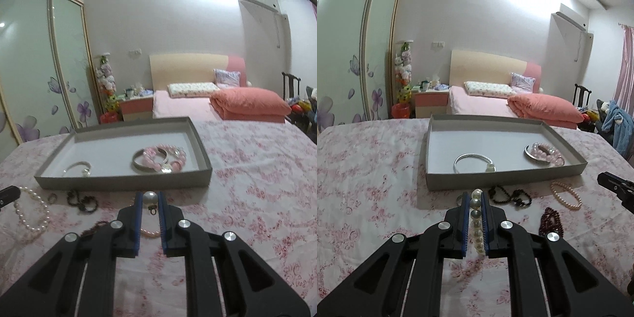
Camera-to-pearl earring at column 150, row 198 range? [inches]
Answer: approx. 4.8 inches
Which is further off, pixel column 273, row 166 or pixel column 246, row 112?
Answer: pixel column 246, row 112
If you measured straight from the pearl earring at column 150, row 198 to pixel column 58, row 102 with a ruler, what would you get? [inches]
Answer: approx. 63.6 inches
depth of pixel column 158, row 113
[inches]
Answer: approx. 54.1 inches
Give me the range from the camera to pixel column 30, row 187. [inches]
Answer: approx. 9.6 inches
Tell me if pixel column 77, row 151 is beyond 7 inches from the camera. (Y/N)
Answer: Y
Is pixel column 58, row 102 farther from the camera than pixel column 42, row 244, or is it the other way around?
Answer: pixel column 58, row 102
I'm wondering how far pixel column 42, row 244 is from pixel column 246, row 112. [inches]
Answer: approx. 52.0 inches
